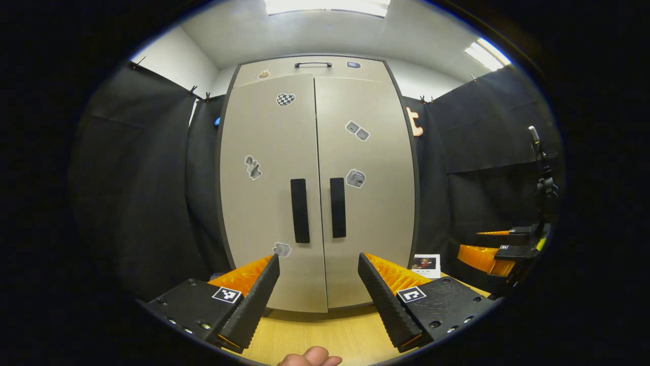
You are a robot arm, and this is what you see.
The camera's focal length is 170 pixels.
The depth of the spot at <423, 199> is 97.2 centimeters.
Of the spot at <421, 96> and the black vertical handle at pixel <300, 210>, the one farther from the camera is the spot at <421, 96>.
A straight line from the shoe cabinet at pixel <317, 183> to the spot at <196, 256> would be 97.9 centimeters long.
A string stretched from the spot at <332, 175> to the black vertical handle at pixel <300, 210> would measure 10.8 centimeters.
Between the spot at <434, 88> and the shoe cabinet at pixel <317, 183>, the one lying at greater depth is the spot at <434, 88>.
The distance from the camera to the spot at <196, 256> is 67.6 centimeters.
Between the spot at <258, 285> and the spot at <332, 175>, the object deeper in the scene is the spot at <332, 175>.
